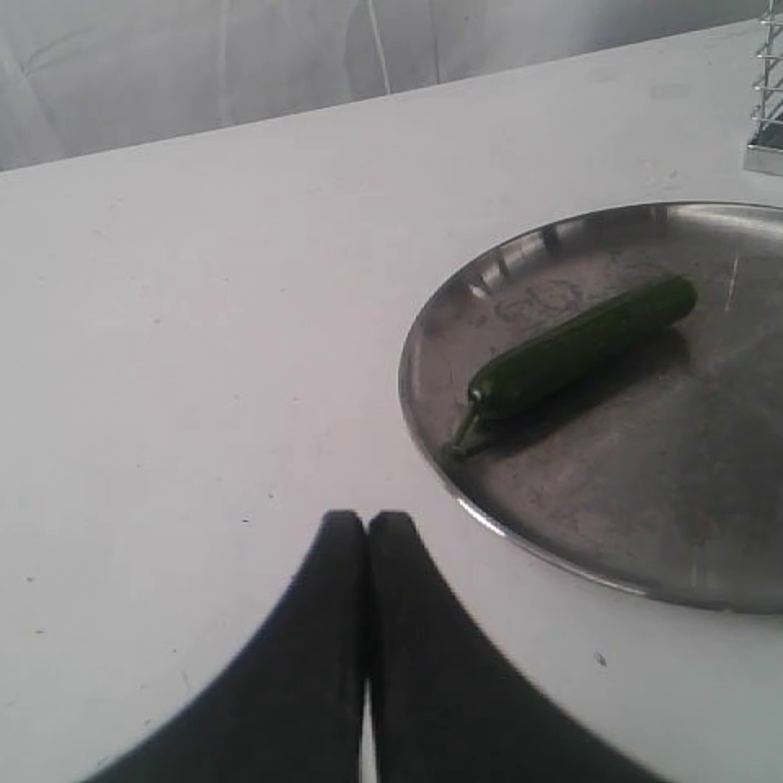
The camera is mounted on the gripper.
Q: Between saying the plate @ (x=705, y=473) is on the photo's right and saying it is on the photo's left, which is the mistake, the second or the first?
A: The second
Q: Were the plate @ (x=705, y=473) exchanged with an item placed at the very middle of the picture, in which direction, right or left, would the plate @ (x=705, y=473) be carried?
A: Left
